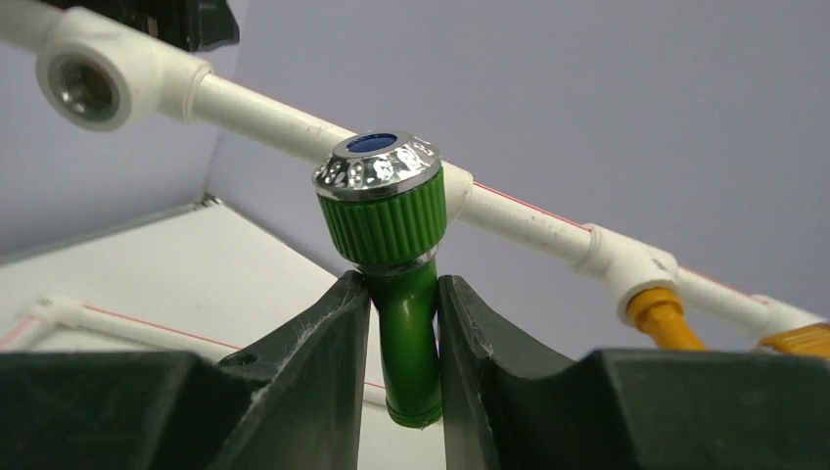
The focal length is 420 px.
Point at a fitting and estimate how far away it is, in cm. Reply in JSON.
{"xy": [114, 75], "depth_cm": 17.6}
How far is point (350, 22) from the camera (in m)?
0.68
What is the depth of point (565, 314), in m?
0.68
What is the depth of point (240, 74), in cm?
78.1
